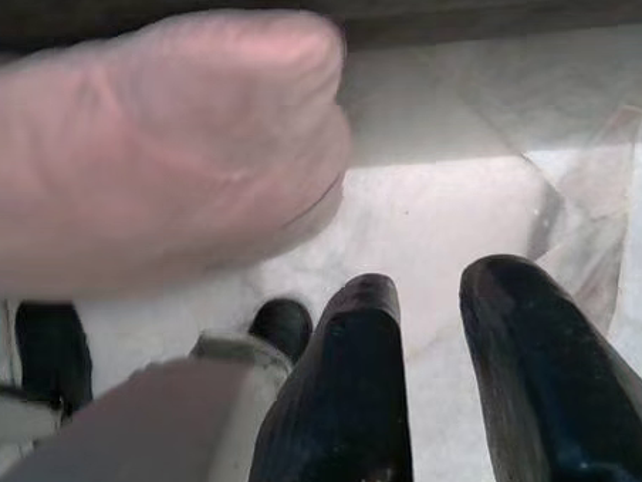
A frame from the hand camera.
Q1. Which one's nearer, pixel 324,349 or pixel 637,324?
A1. Pixel 324,349

Q2. From where this photo was taken, how far away is pixel 93,260?
A2. 427 mm

Q3. Pixel 341,384 is how far from pixel 324,349?
A3. 7 mm

Q4. From the camera's point of view, is pixel 414,245 or pixel 341,384 farther away?
A4. Pixel 414,245

